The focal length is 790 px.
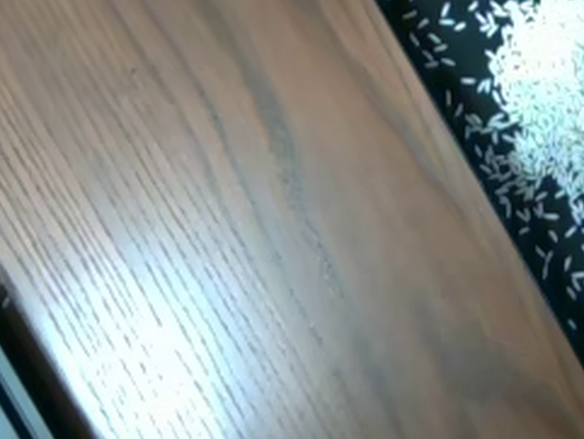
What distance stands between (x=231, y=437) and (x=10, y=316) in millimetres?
117

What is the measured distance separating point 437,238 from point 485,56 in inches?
3.40

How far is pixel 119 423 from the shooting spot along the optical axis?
0.378m

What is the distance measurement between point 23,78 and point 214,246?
0.119 metres

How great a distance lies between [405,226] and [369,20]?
0.317 feet

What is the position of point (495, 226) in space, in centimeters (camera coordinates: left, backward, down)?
(-9.4, -35.6, 0.3)

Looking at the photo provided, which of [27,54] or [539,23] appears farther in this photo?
[27,54]

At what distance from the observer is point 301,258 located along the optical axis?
36.7cm

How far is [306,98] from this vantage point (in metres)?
0.365

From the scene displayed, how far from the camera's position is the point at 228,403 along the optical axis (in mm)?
372

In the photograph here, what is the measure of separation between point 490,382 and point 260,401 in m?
0.107

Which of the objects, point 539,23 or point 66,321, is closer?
point 539,23

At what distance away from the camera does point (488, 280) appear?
0.358 m

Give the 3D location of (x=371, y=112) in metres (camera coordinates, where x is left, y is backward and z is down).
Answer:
(-0.038, -0.361, -0.049)

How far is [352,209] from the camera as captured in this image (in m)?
0.364

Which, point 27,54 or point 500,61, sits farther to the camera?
point 27,54

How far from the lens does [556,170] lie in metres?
0.350

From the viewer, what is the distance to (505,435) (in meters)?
0.359

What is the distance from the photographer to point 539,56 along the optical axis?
1.145ft

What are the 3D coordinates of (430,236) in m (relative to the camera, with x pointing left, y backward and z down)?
(-0.064, -0.360, 0.008)

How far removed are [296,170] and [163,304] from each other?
0.087m
